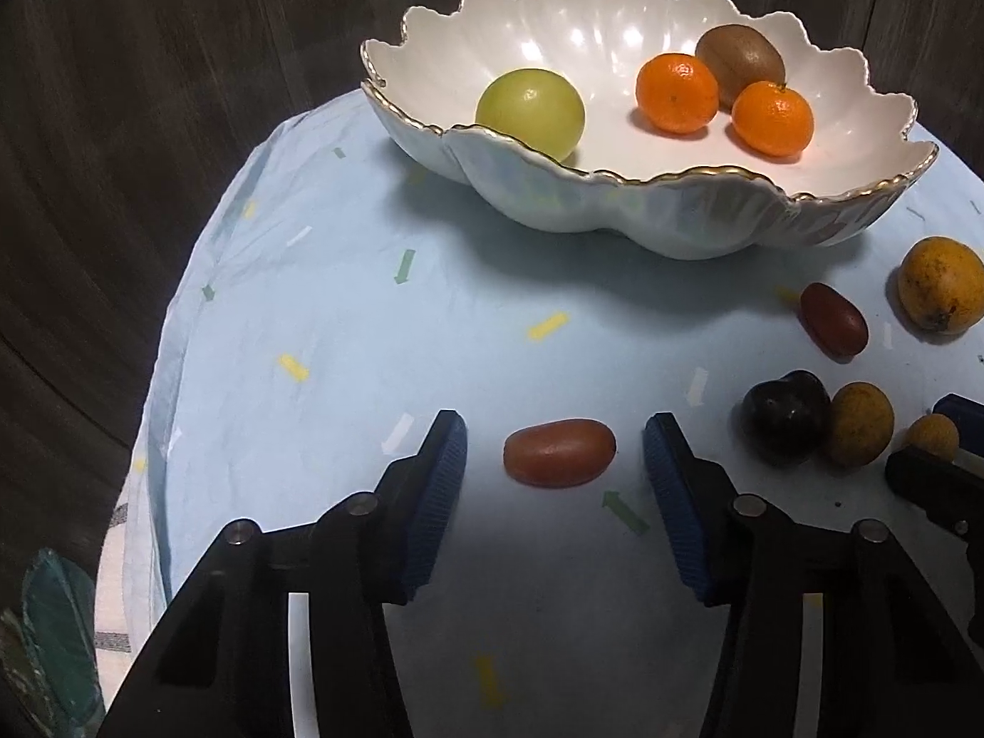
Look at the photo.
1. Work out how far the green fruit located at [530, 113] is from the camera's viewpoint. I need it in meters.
About 0.162 meters
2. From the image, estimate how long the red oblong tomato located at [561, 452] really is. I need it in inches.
About 1.2 inches
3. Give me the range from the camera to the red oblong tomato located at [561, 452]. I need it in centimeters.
About 11.0 centimeters
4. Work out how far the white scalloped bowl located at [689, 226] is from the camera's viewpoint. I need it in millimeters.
About 115 millimeters
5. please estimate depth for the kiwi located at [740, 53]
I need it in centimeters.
About 21.2 centimeters
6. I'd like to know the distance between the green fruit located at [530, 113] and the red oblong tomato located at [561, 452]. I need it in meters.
About 0.127 meters
